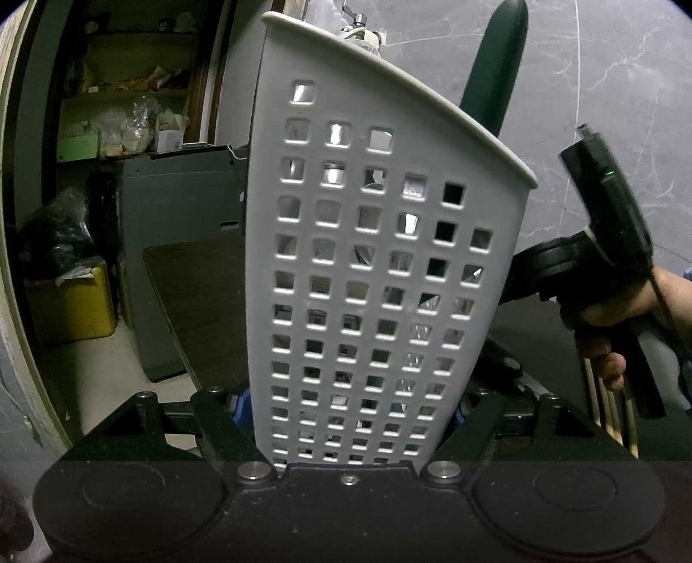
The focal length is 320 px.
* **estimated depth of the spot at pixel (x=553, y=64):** 32.2 cm
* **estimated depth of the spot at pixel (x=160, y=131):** 137.2 cm
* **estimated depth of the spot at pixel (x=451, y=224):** 7.3 cm
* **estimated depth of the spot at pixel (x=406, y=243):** 7.4 cm
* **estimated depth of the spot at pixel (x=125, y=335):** 128.0 cm
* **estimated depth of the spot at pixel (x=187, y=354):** 20.5 cm
